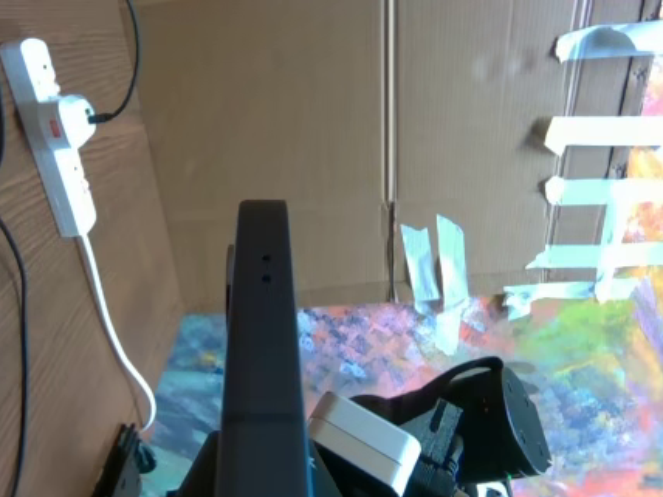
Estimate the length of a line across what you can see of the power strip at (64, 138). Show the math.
Real size ~ 20.0 cm
Opposite edges: (32, 39), (92, 223)
Size in pixels = sqrt((92 - 32)**2 + (223 - 39)**2) = 194 px
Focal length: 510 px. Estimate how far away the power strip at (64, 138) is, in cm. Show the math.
Distance from the camera = focal length * real size / size in pixels = 510 * 20.0 / 194 = 52.6 cm
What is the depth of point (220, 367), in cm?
115.2
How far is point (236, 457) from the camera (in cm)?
6.8
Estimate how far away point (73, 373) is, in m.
0.58
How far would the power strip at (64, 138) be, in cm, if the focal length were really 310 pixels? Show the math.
Distance from the camera = focal length * real size / size in pixels = 310 * 20.0 / 194 = 32.0 cm
